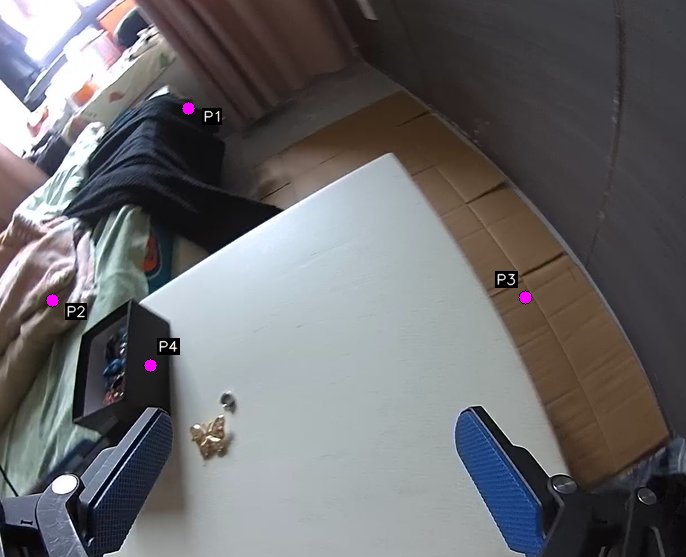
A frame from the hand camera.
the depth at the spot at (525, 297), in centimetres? 64.1 cm
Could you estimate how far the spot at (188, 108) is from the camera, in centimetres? 105.1 cm
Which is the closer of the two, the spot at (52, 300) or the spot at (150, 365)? The spot at (150, 365)
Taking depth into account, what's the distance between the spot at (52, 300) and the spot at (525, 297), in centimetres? 90.4 cm
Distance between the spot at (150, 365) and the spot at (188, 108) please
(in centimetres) 109.9 cm
